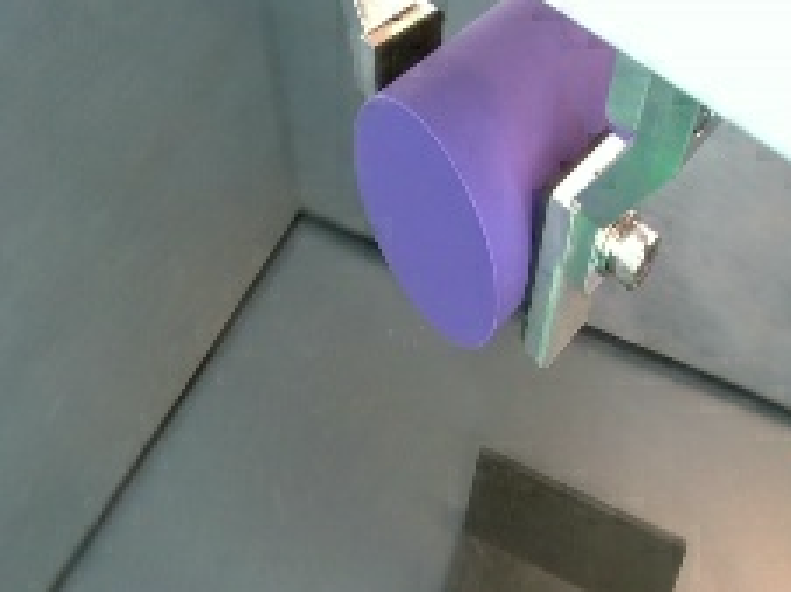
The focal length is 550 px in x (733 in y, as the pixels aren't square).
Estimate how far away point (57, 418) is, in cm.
31.9
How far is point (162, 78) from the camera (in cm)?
38.3
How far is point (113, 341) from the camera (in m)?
0.34
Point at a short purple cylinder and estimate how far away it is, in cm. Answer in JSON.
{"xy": [456, 155], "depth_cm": 11.5}
